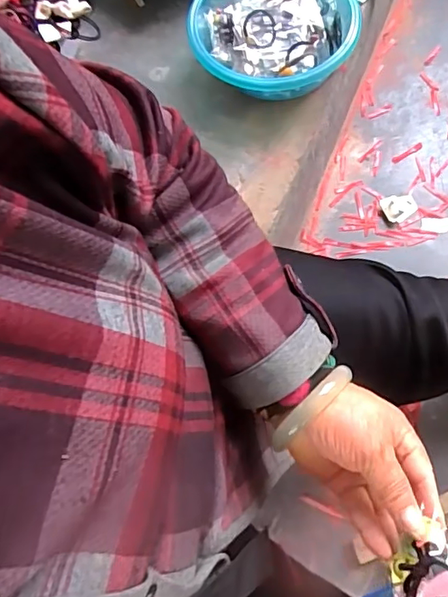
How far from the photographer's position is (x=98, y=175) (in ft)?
0.788

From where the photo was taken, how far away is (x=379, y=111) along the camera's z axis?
84.5cm

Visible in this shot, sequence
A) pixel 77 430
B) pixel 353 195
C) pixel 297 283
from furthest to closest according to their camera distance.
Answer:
pixel 353 195 > pixel 297 283 > pixel 77 430

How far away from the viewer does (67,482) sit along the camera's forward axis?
0.227 metres

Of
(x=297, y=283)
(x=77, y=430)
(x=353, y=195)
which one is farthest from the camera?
(x=353, y=195)

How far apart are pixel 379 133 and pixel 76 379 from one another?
2.515ft

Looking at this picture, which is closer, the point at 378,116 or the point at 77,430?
the point at 77,430

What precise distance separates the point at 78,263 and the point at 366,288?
0.355m

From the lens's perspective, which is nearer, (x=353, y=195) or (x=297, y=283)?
(x=297, y=283)

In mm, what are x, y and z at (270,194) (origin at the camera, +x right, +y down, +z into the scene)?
(64, -137, 631)

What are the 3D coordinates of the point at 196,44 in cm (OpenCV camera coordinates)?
(-3.3, -34.3, 64.3)

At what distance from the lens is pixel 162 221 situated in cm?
34.8

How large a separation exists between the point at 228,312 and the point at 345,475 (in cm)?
14.5

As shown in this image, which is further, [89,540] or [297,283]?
[297,283]

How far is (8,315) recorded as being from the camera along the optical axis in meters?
0.205

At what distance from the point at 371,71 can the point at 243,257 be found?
2.320ft

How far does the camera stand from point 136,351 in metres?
0.255

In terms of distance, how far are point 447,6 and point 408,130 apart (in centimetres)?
31.8

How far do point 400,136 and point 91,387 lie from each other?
2.514 feet

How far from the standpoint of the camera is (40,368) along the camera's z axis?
0.221m

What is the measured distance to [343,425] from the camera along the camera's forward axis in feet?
1.110

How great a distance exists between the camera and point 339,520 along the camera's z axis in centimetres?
69.5

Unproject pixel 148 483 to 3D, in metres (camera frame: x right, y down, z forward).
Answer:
(-0.030, 0.082, 0.260)
